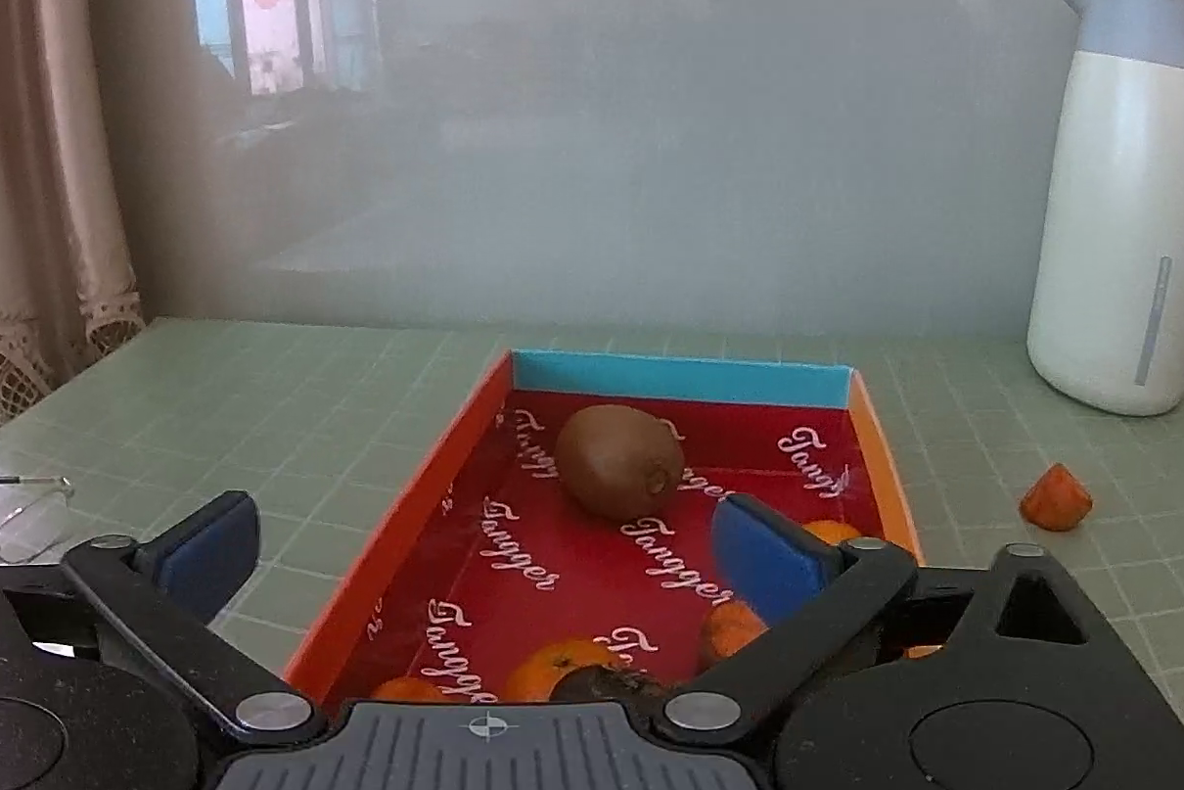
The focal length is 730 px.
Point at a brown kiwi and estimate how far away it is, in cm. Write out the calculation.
Pixel: (619, 461)
Opposite edges: (556, 440), (679, 486)
Span in the image = √((679 − 556)² + (486 − 440)²) = 131 px
Real span ≈ 5.6 cm
Distance = focal length × real span / span in the image = 730 × 5.6 / 131 = 31.2 cm
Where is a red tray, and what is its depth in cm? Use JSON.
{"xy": [433, 510], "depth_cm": 25.8}
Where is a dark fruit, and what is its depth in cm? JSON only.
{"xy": [603, 683], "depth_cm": 15.8}
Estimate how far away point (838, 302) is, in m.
0.471
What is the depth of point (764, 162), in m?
0.456
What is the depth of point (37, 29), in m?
0.506
